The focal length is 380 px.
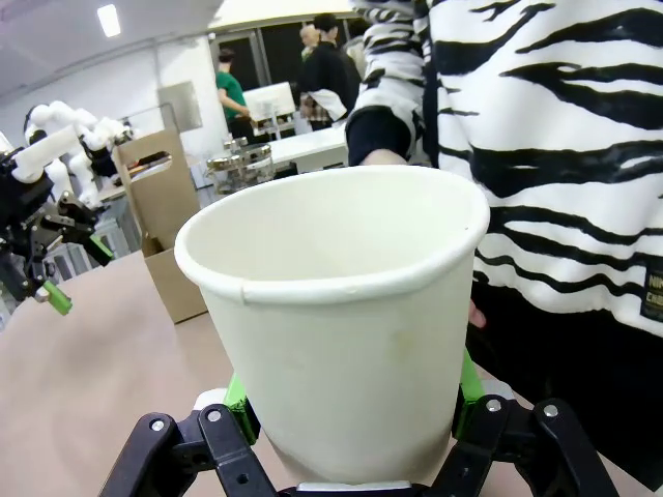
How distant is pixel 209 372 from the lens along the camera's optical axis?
0.345 meters

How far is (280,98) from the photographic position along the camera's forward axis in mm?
4725

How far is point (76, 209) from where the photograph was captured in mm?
373

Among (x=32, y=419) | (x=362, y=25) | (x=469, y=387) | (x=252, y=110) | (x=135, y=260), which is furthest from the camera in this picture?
(x=362, y=25)

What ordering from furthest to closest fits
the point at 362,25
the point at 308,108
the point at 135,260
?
the point at 362,25
the point at 308,108
the point at 135,260

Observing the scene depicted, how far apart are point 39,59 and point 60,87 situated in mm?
1438

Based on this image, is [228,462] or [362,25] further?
[362,25]

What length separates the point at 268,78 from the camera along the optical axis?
607.9 centimetres

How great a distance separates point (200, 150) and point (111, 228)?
4.621m

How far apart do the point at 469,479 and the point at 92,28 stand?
492.0 centimetres

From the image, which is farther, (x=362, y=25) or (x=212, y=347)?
(x=362, y=25)

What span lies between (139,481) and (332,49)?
3.011 meters

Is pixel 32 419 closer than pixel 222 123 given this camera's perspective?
Yes

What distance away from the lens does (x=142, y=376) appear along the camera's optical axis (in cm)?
35.1

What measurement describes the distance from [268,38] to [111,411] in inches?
271.67

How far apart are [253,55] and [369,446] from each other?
270.91 inches

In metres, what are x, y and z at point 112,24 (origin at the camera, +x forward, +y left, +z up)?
(3.231, 2.536, 2.688)

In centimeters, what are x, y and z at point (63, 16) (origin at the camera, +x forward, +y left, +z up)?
(236.9, 255.2, 229.2)

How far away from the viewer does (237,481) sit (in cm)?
7.8

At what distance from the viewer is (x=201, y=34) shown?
17.472 feet

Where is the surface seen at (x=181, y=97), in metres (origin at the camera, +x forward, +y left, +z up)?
(5.506, 2.468, 2.616)

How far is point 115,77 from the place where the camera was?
485.4 centimetres

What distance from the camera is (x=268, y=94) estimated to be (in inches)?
181.40
